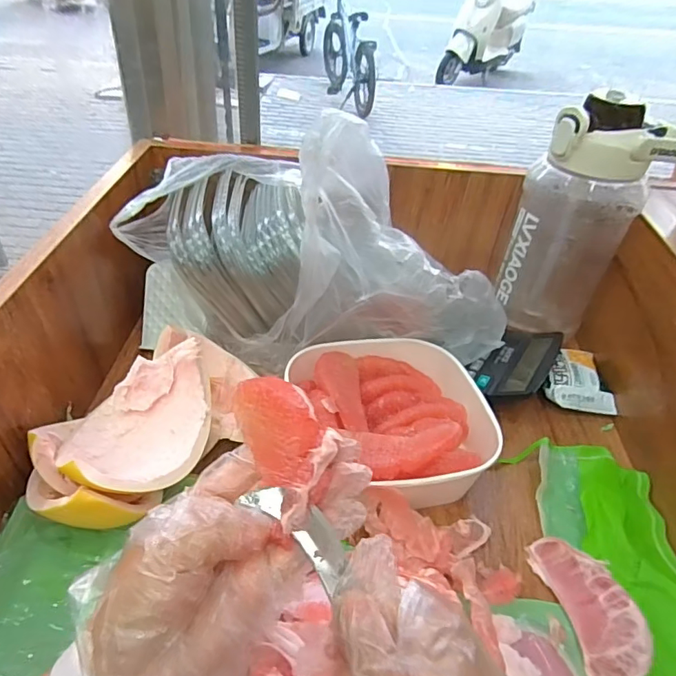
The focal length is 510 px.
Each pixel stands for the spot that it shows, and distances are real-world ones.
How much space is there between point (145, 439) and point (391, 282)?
0.761ft

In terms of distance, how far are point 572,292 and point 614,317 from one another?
0.156 ft

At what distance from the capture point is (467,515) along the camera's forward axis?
410 millimetres

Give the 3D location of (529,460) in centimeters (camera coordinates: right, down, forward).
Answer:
(17.2, 11.4, 46.5)

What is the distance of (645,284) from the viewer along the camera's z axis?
19.98 inches

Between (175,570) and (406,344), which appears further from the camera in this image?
(406,344)

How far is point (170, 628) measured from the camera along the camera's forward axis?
19.2 centimetres

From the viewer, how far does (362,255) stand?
1.308 ft

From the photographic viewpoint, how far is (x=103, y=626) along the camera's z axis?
19.0cm

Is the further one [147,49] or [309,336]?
[147,49]

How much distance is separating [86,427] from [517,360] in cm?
40.9

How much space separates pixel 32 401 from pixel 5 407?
0.034 metres

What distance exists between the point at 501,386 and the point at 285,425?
29.7cm

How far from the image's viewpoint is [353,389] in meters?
0.441

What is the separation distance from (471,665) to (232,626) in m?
0.101

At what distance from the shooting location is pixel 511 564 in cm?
37.6

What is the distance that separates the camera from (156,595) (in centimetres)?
19.4

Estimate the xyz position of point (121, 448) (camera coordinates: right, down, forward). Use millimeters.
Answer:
(-168, 86, 371)

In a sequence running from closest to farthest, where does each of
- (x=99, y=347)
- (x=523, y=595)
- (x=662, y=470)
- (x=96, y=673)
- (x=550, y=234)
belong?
(x=96, y=673), (x=523, y=595), (x=662, y=470), (x=99, y=347), (x=550, y=234)

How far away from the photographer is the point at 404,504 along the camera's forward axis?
0.355 meters

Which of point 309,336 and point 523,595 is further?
point 309,336

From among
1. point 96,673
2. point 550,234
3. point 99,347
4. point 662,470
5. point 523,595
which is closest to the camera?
point 96,673

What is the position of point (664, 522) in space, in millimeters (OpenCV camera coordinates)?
(261, 151, 415)
